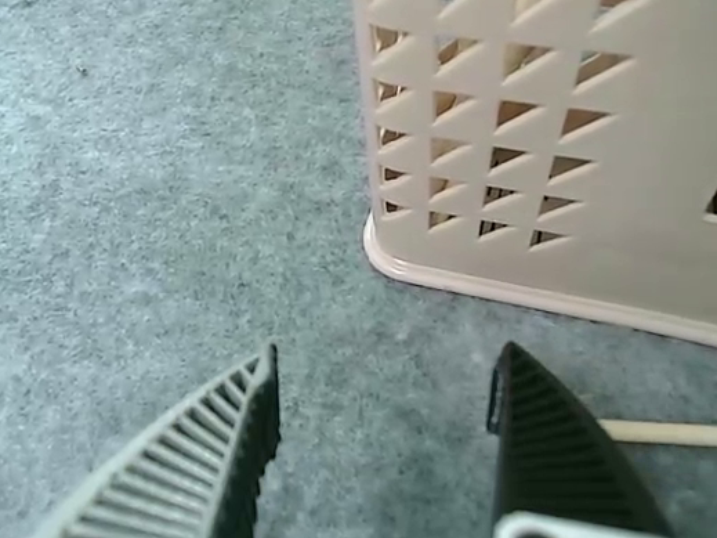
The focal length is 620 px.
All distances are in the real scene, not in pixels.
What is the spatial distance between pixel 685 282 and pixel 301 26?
18.8 centimetres

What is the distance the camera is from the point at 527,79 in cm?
13.3

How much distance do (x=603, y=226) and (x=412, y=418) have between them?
7.3 cm

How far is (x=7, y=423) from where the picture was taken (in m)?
0.186

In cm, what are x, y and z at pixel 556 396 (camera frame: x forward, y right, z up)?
(11.4, 3.6, -2.3)

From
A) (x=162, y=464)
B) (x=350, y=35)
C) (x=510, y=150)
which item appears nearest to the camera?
(x=162, y=464)

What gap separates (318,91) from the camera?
0.249m

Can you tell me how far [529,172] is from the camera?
154 millimetres

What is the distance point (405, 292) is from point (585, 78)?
0.286 feet

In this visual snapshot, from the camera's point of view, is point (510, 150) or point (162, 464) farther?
point (510, 150)

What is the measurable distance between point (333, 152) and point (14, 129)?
0.136 meters

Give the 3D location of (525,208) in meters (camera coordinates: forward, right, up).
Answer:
(0.164, 0.044, 0.016)

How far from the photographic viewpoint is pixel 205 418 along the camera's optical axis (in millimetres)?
104

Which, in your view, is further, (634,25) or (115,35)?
(115,35)

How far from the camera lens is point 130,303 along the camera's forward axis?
0.670ft

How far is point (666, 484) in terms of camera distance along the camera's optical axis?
163 millimetres

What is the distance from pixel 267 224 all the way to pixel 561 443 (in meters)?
0.138

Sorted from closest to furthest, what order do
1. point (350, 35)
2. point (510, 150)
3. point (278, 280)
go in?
point (510, 150) → point (278, 280) → point (350, 35)

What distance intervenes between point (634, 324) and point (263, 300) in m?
0.112

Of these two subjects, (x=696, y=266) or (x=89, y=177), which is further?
(x=89, y=177)

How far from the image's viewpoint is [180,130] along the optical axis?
24.3 cm

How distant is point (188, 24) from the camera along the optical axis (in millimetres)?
280

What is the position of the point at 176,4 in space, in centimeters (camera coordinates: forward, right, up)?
(28.9, -8.5, 12.4)
